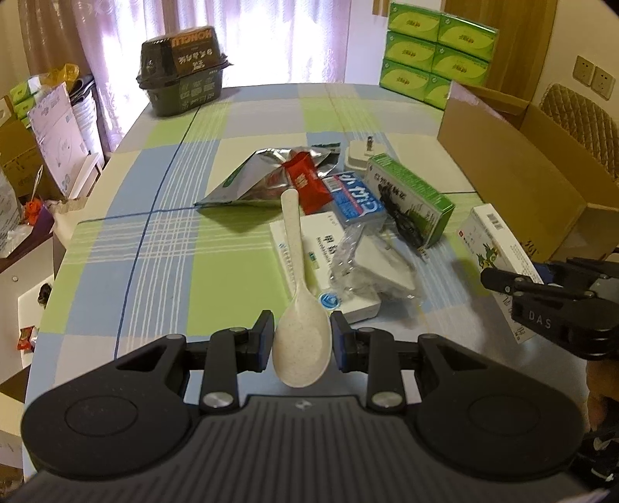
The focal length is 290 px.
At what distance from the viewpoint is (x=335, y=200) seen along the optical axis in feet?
1.02

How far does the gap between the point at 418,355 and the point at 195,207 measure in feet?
1.04

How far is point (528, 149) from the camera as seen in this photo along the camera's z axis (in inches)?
10.14

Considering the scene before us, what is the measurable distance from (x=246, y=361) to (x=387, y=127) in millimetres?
515

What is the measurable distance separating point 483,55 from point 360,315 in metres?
0.63

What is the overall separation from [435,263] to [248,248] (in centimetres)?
20.3

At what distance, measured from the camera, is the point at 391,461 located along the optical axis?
4.2 centimetres

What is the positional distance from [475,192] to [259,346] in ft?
1.38

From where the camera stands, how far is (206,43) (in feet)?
1.47

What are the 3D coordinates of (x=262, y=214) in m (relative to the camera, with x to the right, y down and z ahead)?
(-0.049, -0.038, 0.335)

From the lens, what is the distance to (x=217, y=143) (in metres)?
0.44

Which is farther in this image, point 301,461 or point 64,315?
point 64,315

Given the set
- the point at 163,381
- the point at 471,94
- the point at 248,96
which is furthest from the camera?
the point at 248,96

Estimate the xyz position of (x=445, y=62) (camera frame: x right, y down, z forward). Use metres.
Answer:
(0.325, -0.428, 0.514)

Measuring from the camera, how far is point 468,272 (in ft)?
0.95

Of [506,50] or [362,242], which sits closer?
[362,242]

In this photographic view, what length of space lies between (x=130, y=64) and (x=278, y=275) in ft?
4.83

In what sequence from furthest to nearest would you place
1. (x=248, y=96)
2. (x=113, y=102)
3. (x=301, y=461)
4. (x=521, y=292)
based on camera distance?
1. (x=113, y=102)
2. (x=248, y=96)
3. (x=521, y=292)
4. (x=301, y=461)

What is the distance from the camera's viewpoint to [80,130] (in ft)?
3.14

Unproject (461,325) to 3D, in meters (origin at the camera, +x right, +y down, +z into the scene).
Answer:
(0.152, 0.075, 0.245)

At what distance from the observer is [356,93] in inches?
24.22

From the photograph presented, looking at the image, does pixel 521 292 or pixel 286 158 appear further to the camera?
pixel 286 158

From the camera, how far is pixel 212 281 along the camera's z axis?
0.894 feet
